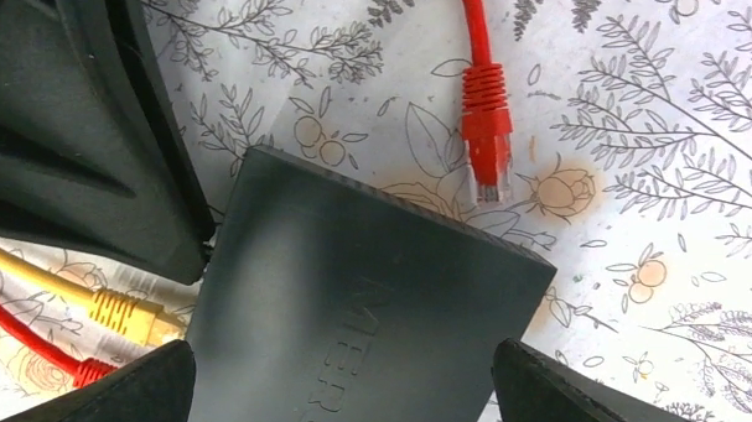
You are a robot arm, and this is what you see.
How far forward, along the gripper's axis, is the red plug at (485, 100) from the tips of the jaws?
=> Approx. 64 millimeters
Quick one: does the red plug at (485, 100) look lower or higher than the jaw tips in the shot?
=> Higher
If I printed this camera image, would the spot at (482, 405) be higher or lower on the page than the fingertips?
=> Lower
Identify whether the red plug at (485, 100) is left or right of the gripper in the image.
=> Right
